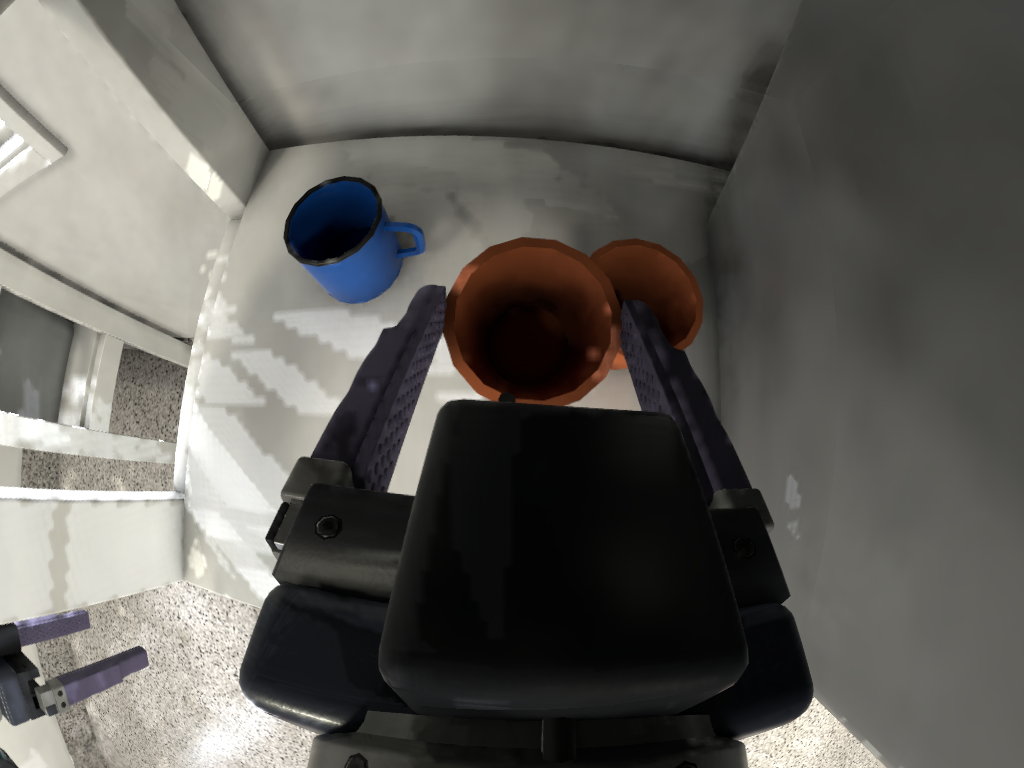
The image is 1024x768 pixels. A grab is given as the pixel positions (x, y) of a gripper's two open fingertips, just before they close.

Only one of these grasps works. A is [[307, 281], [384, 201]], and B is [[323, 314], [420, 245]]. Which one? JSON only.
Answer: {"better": "A", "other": "slips"}

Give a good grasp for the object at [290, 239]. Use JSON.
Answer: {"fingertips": [[302, 276], [395, 212]]}

